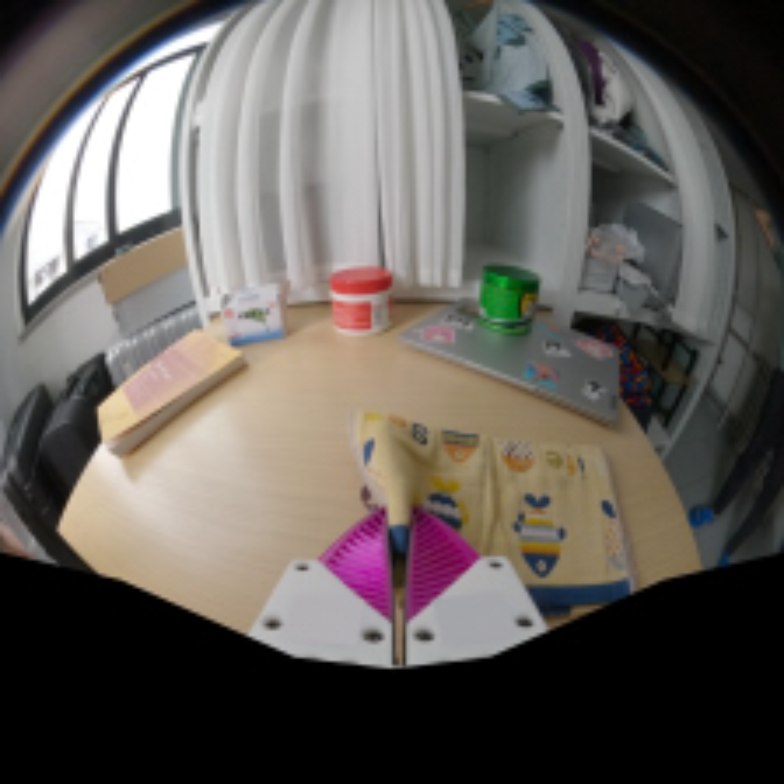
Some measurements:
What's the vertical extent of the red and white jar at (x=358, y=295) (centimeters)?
8.9
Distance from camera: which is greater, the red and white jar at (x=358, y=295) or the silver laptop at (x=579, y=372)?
red and white jar
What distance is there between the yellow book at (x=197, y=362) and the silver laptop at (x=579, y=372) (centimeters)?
53.1
